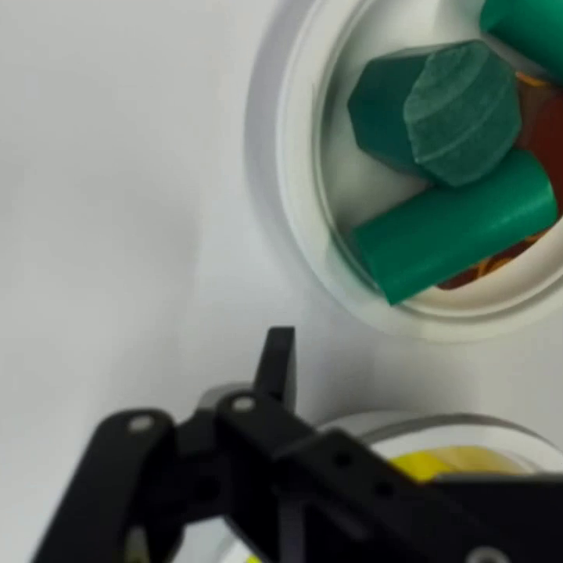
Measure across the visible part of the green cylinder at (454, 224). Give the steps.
True size ≈ 6.3 cm
Edge pixels: (368, 269), (547, 178)
Size in pixels = sqrt((547 - 368)^2 + (269 - 178)^2) = 201 px
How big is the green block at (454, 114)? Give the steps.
True size ≈ 5.0 cm
Edge pixels: (353, 129), (518, 106)
Size in pixels = sqrt((518 - 353)^2 + (129 - 106)^2) = 167 px
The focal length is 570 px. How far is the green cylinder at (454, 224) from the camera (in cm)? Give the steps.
Depth = focal length * true size / size in pixels = 570 * 6.3 / 201 = 17.9 cm
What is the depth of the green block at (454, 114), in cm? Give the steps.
Depth = focal length * true size / size in pixels = 570 * 5.0 / 167 = 17.1 cm
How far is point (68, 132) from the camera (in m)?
0.165
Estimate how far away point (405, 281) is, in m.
0.188
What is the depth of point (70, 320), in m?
0.183
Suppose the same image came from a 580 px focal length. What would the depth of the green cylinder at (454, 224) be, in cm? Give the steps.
Depth = focal length * true size / size in pixels = 580 * 6.3 / 201 = 18.2 cm
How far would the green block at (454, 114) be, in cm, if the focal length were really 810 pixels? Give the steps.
Depth = focal length * true size / size in pixels = 810 * 5.0 / 167 = 24.3 cm
